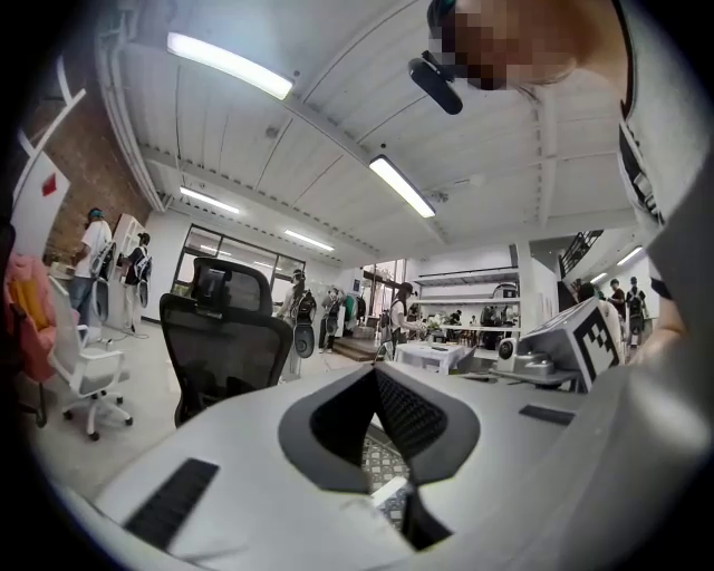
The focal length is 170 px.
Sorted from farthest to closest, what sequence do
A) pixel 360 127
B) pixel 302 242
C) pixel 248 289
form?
pixel 302 242, pixel 360 127, pixel 248 289

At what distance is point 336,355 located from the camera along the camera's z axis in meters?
2.901

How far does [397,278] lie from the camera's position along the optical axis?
4.392 metres

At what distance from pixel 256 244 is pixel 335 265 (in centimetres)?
221.5

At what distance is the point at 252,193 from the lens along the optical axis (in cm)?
231.9

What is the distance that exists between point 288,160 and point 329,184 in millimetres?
665

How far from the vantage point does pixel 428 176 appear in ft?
6.031

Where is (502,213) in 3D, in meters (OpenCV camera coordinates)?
(2.199, -1.124, 2.131)

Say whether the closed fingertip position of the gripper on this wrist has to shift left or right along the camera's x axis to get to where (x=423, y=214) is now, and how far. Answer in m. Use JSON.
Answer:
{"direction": "right", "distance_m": 0.791}

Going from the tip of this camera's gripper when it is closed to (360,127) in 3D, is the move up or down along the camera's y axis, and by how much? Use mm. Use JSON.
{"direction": "up", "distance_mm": 1613}

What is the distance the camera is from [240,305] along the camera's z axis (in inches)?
18.10

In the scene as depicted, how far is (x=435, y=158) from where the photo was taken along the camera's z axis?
155.6cm

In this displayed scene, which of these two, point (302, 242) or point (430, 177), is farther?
point (302, 242)

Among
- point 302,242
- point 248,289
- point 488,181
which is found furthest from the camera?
point 302,242

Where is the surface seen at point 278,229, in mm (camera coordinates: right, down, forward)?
(-2055, -1301, 3643)

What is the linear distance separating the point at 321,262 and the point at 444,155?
3927mm

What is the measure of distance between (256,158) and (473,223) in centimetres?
355.2

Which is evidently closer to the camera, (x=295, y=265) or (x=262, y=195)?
(x=262, y=195)

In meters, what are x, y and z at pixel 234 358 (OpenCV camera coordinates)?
(-0.433, 0.250, 0.452)

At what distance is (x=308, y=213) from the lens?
9.898ft

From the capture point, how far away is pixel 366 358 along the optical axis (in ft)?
8.693

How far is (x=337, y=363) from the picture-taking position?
250.1 cm

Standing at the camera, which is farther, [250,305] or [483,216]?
[483,216]

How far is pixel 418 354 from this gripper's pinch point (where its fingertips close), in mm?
1579

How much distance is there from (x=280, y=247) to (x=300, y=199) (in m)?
1.928

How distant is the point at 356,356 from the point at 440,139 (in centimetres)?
321.7

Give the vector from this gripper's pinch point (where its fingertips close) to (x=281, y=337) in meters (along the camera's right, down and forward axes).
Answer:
(-0.276, 0.120, 0.387)
